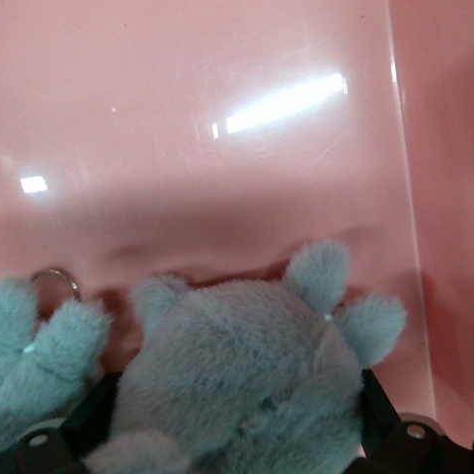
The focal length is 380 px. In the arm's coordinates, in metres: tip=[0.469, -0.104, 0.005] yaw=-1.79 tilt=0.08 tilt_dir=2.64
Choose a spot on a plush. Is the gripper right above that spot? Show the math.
Plush: pixel (242, 376)
Spot straight below the gripper: (242, 361)
Offset right in the picture ≈ 0.005 m
Offset up in the picture ≈ 0.027 m, after correcting for the viewing angle (in raw pixels, the point is below the landing spot)
Picture right, in the arm's axes = (cos(yaw), sin(yaw)) = (cos(-1.79), sin(-1.79)) = (-0.217, -0.976)
Picture up, in the arm's axes = (-sin(yaw), cos(yaw)) = (0.976, -0.217)
Move = offset right × picture right + offset up × picture up = 0.005 × (-0.217, -0.976) + 0.027 × (0.976, -0.217) = (0.025, -0.011) m
New position = tip + move = (0.469, -0.104) + (0.025, -0.011) = (0.494, -0.115) m
Distance to move = √(0.025² + (-0.011)²) = 0.027 m
Lined up (within 0.02 m)? 0.027 ≥ 0.02, so no
